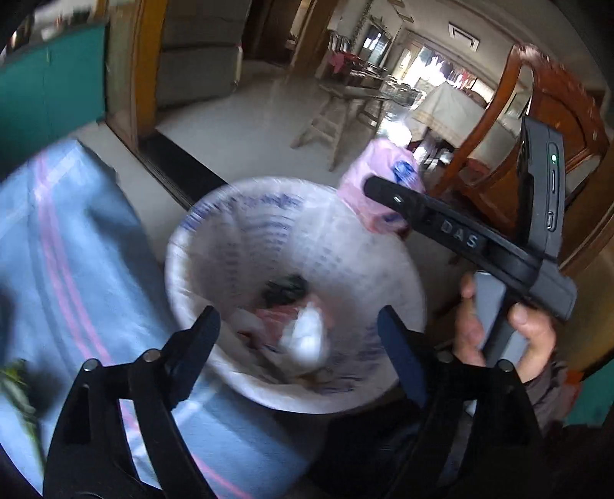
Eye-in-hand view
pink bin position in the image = Not in view.
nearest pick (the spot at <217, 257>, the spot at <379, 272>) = spot at <217, 257>
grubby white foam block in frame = False.
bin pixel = <200, 246>
